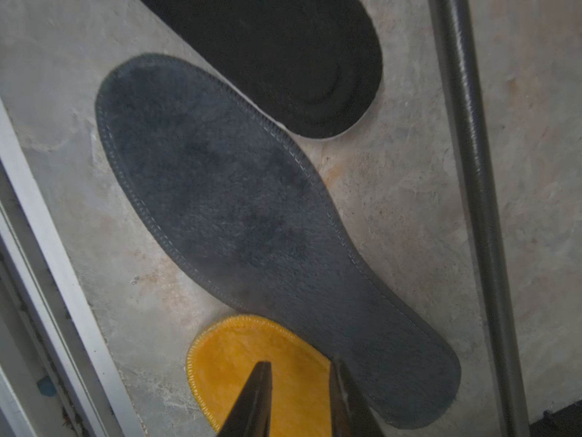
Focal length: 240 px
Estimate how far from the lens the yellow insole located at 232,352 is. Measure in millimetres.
134
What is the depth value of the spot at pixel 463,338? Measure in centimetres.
16.6
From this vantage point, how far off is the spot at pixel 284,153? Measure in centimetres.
13.3
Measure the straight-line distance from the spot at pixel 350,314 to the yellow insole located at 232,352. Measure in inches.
2.8
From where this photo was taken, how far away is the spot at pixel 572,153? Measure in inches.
6.5
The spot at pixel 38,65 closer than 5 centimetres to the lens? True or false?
False
